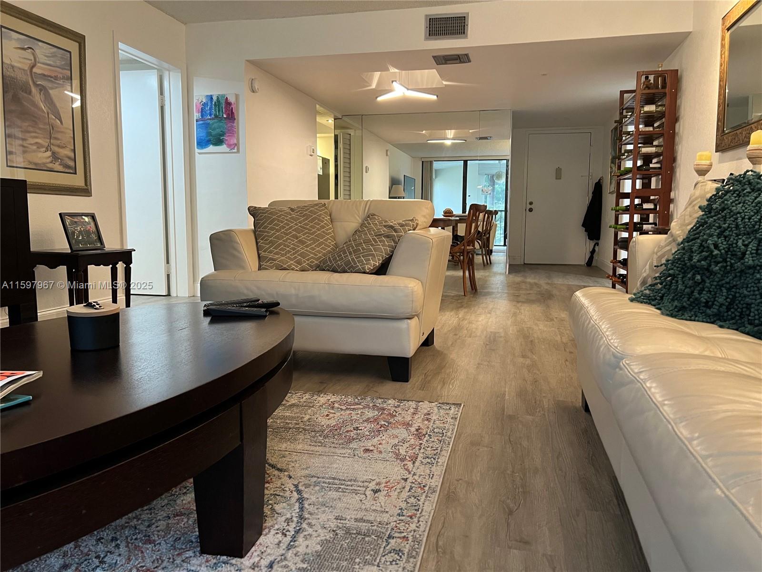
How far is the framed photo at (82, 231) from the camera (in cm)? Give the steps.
Opposite edges: (59, 213), (105, 247)
Physical span ~ 37.9 cm
Span in the image = sqrt((105 - 59)**2 + (247 - 213)**2) = 57 px
Focal length ~ 570 px
Distance from the camera = focal length * physical span / span in the image = 570 * 37.9 / 57 = 379.0 cm
